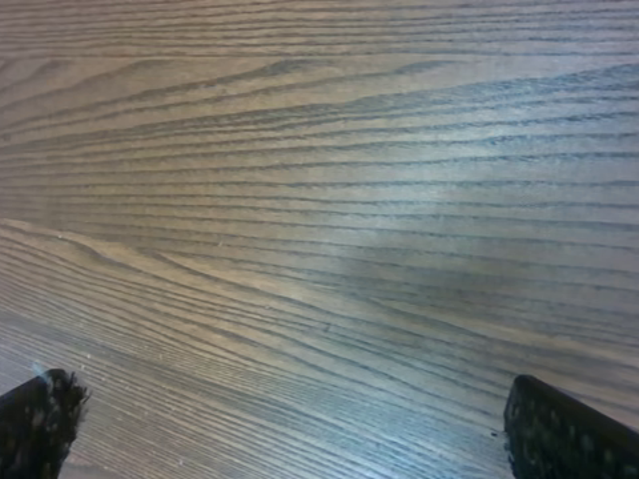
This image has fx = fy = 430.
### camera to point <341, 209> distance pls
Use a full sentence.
The depth of point <341, 209> is 9.0 inches.

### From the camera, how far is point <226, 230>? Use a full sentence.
From the lens, point <226, 230> is about 9.9 inches away.

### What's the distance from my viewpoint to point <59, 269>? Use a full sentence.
Point <59, 269> appears at a camera distance of 11.9 inches.

